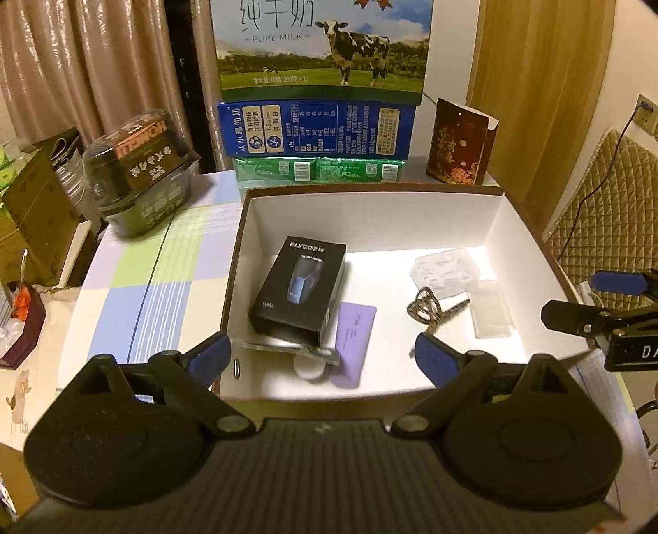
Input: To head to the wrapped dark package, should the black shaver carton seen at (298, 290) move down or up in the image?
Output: up
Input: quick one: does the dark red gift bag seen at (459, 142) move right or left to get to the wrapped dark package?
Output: left
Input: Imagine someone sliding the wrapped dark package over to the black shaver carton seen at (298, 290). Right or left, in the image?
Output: right
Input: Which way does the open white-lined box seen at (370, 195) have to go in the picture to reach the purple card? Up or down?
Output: down
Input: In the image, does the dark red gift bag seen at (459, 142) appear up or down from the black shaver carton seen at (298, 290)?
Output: up
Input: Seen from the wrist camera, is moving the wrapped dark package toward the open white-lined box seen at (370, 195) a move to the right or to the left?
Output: right
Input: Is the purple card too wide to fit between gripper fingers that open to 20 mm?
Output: yep
